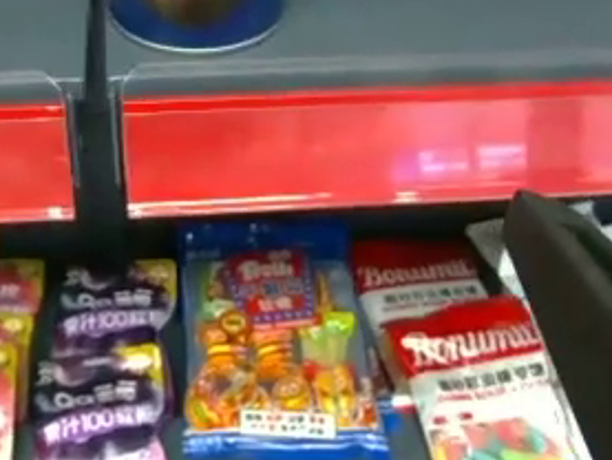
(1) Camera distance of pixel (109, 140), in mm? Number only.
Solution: 241
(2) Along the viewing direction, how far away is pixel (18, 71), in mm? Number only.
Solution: 221
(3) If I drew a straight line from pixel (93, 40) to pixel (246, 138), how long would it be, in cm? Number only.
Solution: 6.8
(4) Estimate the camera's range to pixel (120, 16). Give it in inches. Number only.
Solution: 9.7
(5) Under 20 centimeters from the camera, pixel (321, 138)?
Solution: No.
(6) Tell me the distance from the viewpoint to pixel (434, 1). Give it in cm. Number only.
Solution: 28.2
